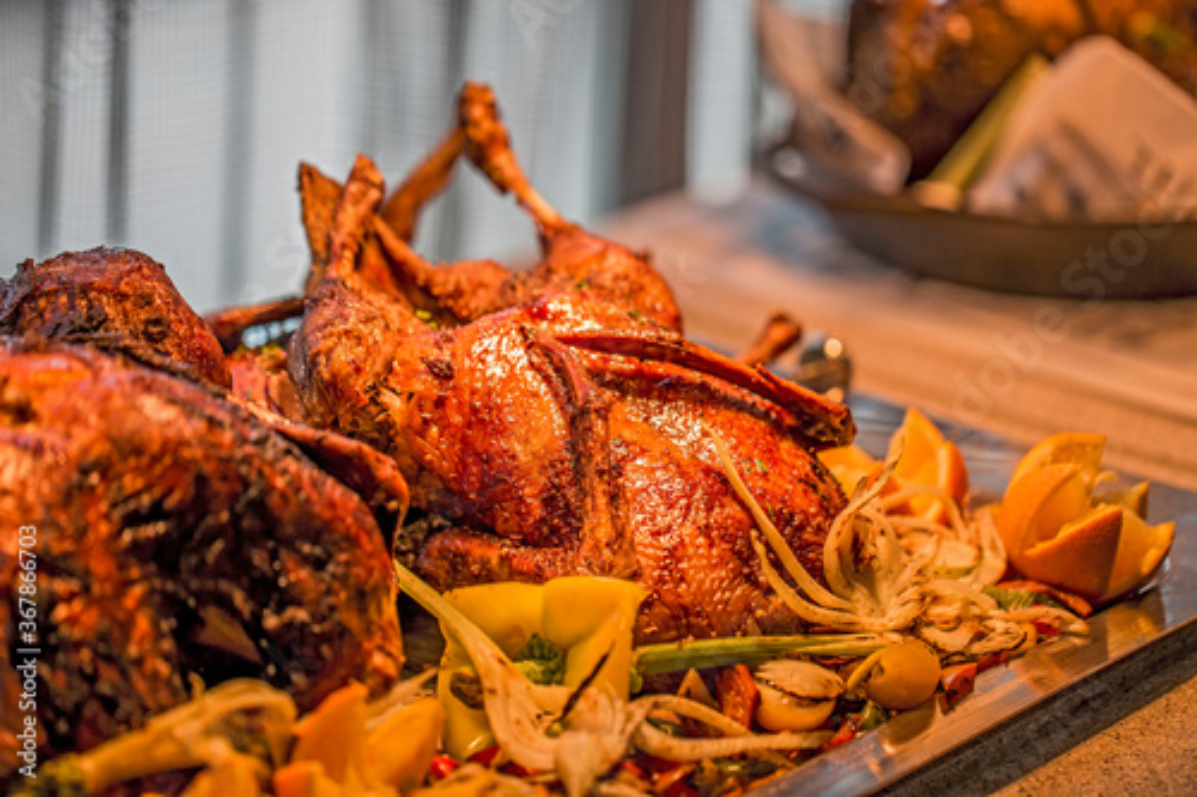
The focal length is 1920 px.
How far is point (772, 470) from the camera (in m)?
0.885
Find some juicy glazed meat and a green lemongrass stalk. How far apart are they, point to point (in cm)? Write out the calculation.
Juicy glazed meat: at (558, 412), depth ≈ 87.2 cm
Green lemongrass stalk: at (750, 649), depth ≈ 83.8 cm
Gap across the image ≈ 13.3 cm
Depth gap = 87.2 − 83.8 = 3.4 cm
Distance = √(gap across the image² + depth gap²) = √(13.3² + 3.4²) = 13.7 cm
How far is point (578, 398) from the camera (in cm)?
86.7
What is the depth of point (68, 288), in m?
0.858
